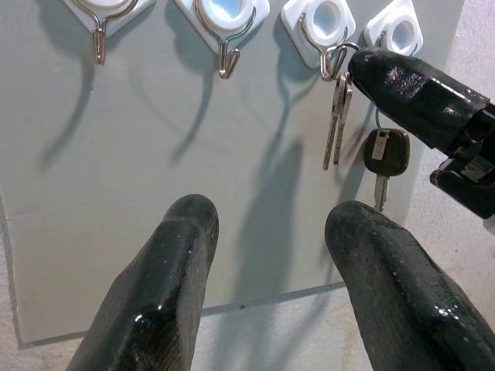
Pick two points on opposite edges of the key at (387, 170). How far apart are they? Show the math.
Actual size ≈ 2.4 cm
Opposite edges: (370, 170), (405, 170)
Apparent size = 405 - 370 = 35 px
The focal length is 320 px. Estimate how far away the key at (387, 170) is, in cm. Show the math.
Distance = focal length × actual size / apparent size = 320 × 2.4 / 35 = 21.9 cm
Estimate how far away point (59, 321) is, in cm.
18.8
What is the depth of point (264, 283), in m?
0.24
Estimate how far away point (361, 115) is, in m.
0.22
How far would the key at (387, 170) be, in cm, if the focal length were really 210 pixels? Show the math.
Distance = focal length × actual size / apparent size = 210 × 2.4 / 35 = 14.4 cm
